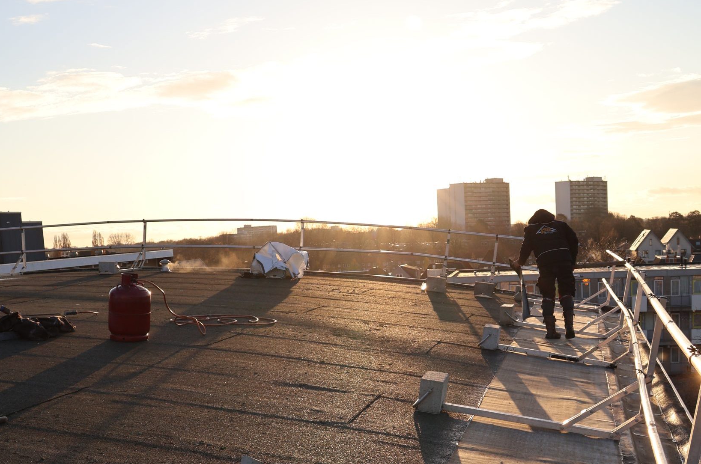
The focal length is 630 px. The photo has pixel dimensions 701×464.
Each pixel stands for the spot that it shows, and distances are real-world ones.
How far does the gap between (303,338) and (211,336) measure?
1.21 metres

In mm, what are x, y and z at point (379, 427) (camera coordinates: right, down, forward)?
(230, 1552, 5017)

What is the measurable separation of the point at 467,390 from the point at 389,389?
746mm

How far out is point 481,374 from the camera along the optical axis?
22.1 ft

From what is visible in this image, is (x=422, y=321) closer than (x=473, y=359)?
No

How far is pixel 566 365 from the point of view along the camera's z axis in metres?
7.26

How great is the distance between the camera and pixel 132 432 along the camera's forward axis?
4.81m

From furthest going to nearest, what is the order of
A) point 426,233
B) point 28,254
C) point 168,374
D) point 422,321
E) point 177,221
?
point 426,233 > point 28,254 > point 177,221 > point 422,321 > point 168,374

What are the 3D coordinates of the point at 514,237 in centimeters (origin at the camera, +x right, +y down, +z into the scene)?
(332, 11, 1287)

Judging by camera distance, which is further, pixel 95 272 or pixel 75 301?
pixel 95 272

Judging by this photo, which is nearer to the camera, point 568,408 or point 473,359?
point 568,408

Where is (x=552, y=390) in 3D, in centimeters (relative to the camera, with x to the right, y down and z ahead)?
(199, 156, 625)

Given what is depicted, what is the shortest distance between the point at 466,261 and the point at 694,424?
10.3 meters

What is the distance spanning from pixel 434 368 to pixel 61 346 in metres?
4.45

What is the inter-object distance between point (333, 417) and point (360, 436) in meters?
0.46

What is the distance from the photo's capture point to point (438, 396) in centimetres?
534

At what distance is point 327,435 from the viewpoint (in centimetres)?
481

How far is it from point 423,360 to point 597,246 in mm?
54809

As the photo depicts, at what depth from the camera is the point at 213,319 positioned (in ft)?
30.8

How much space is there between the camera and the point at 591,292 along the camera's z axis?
187 feet

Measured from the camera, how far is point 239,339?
8.07 m

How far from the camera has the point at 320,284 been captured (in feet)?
43.7

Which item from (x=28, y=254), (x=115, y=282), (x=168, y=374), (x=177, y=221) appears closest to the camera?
(x=168, y=374)
